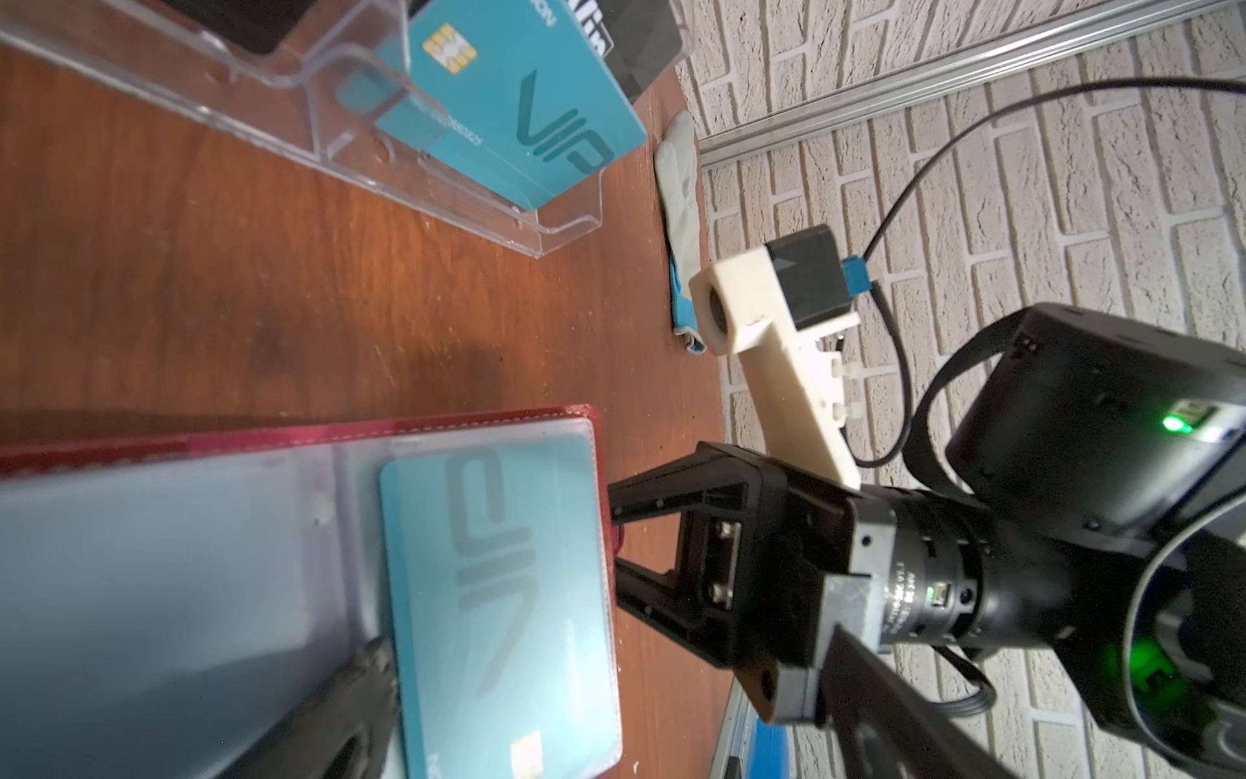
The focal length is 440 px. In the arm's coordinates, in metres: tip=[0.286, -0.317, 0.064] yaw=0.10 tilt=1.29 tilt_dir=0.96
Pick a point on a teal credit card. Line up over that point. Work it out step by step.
Teal credit card: pixel (498, 594)
Where the gripper would land: (517, 652)
Error right in the picture ≈ -0.004 m
Error up in the picture ≈ 0.012 m
Picture right, in the arm's axes = (cos(yaw), sin(yaw)) = (cos(0.10), sin(0.10)) = (0.995, 0.100)
Picture up, in the arm's axes = (-sin(yaw), cos(yaw)) = (-0.100, 0.995)
Move = error right · picture right + error up · picture up = -0.004 · (0.995, 0.100) + 0.012 · (-0.100, 0.995) = (-0.005, 0.012) m
New position = tip + move = (0.286, -0.317) + (-0.005, 0.012) = (0.281, -0.305) m
Length of the move = √((-0.005)² + 0.012²) = 0.013 m
Lined up to begin with (within 0.02 m)? 0.013 < 0.02, so yes
